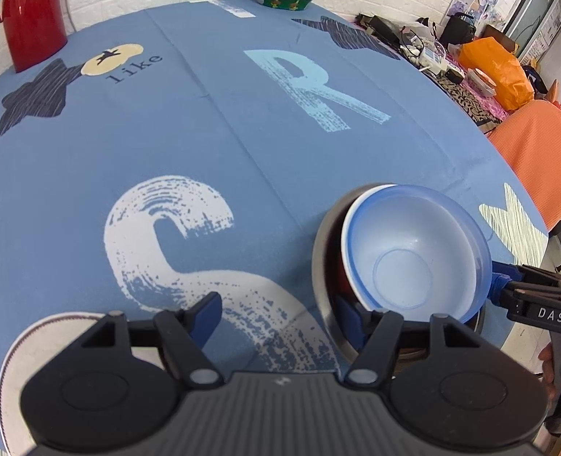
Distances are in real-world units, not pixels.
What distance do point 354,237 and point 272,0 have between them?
2.067 ft

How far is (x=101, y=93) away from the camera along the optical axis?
0.253 metres

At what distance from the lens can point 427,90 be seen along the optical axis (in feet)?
1.325

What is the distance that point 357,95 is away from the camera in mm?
327

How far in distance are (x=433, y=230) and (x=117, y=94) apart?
35.6cm

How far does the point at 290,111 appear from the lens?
0.921ft

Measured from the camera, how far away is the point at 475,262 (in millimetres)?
149

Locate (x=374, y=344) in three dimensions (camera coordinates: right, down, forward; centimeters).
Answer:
(2.8, 3.5, 7.4)

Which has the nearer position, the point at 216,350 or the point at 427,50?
the point at 216,350

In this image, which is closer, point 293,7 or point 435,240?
point 435,240

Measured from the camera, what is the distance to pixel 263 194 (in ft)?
0.723

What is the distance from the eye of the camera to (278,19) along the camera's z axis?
1.452 feet

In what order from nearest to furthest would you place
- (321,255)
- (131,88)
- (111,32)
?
(321,255) → (131,88) → (111,32)

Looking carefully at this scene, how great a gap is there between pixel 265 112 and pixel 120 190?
166mm

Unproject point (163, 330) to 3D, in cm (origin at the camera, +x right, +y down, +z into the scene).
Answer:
(-4.0, 3.5, 8.1)

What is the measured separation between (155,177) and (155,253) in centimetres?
7.0

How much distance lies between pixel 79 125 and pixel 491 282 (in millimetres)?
401

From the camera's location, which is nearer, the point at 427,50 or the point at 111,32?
the point at 111,32

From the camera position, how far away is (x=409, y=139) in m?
0.303

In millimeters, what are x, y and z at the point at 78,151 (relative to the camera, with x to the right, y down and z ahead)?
(-202, -77, 208)

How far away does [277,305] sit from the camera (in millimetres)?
180

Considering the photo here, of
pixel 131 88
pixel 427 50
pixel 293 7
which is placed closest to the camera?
pixel 131 88

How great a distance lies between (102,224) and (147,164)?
66 mm
